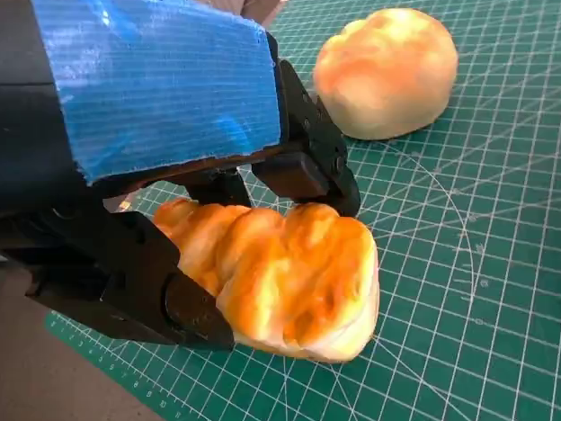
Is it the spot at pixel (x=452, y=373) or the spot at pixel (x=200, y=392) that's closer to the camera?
Out of the spot at pixel (x=452, y=373) and the spot at pixel (x=200, y=392), closest to the camera is the spot at pixel (x=452, y=373).

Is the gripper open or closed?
partly closed around an object

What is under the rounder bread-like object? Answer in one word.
mat

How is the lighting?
The scene is brightly lit, with some glare on the blue tape.

